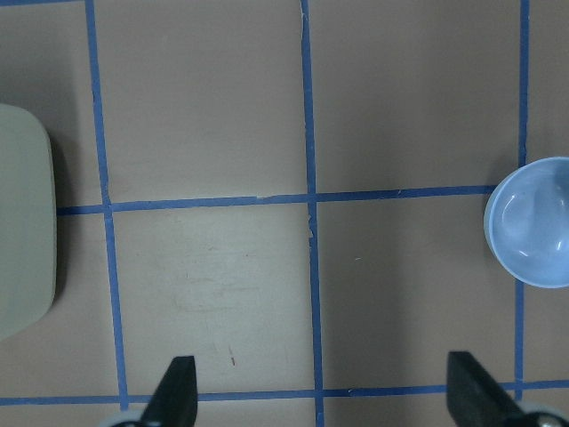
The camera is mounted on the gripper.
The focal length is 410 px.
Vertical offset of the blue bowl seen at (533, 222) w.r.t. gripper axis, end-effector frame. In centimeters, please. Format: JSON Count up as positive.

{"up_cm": 1.3}

